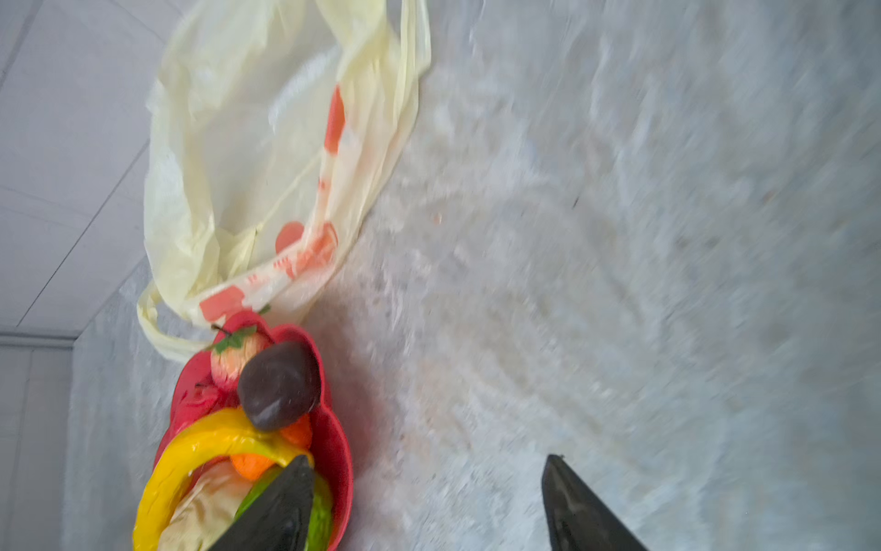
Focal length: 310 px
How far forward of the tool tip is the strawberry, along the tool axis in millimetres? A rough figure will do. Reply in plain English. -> 152 millimeters more.
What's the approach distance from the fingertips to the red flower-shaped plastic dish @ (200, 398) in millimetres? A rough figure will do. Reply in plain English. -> That'd be 136 millimeters.
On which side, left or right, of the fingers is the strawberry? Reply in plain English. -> Pretty sure it's left.
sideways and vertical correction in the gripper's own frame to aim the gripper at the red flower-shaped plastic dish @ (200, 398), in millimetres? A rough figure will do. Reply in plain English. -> It's 197 millimeters left and 108 millimeters down.
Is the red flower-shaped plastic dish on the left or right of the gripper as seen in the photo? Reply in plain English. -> Left!
